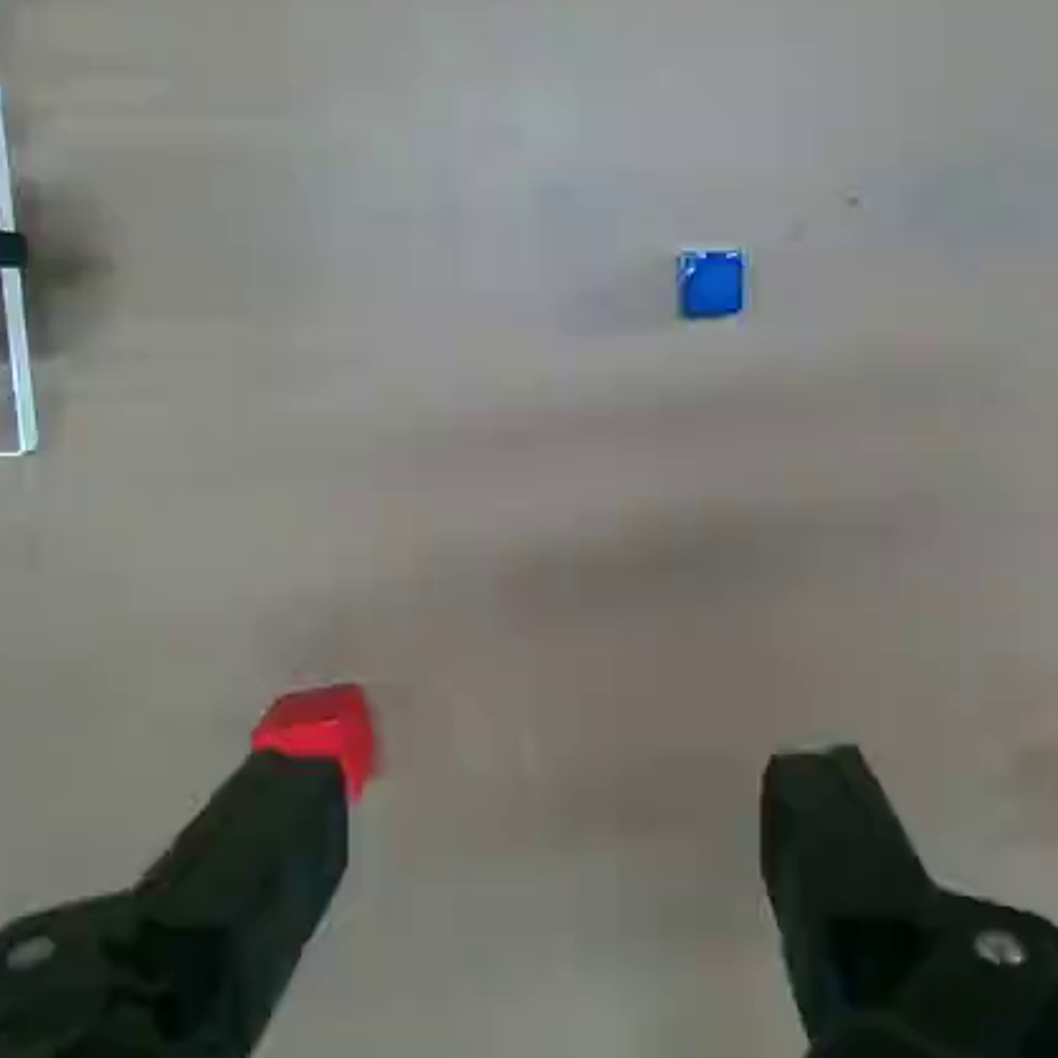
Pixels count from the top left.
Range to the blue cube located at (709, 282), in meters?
around 0.495 m
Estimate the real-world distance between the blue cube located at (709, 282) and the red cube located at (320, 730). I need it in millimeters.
around 313 mm
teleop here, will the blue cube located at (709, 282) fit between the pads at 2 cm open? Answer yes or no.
no
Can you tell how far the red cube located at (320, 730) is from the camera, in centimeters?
around 52.1 cm
